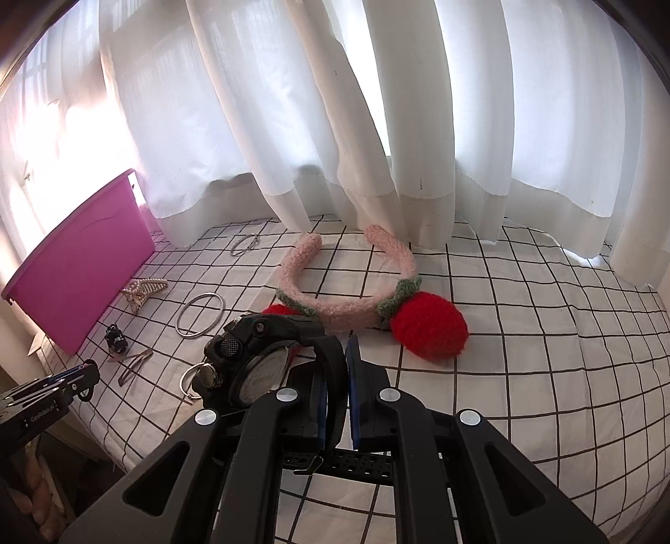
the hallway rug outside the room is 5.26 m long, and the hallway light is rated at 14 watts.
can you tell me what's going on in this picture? a black gripper is at a watch on a white grid-patterned cloth, with a fuzzy pink headband, some bangles and hair clips, and a pink bin in front of white curtains.
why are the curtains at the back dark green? they're not, they're white
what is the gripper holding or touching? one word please watch
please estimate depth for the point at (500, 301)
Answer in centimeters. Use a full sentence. Along the camera's viewing axis, the point at (500, 301) is 22.5 centimetres out.
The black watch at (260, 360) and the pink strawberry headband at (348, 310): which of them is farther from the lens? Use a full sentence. In terms of distance to the camera, between the black watch at (260, 360) and the pink strawberry headband at (348, 310) the larger belongs to the pink strawberry headband.
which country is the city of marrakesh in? morocco
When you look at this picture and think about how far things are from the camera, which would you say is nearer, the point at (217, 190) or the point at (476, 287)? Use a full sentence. Of the two, the point at (217, 190) and the point at (476, 287), the one nearest the camera is the point at (476, 287).
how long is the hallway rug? the hallway rug is 5.26 m long.
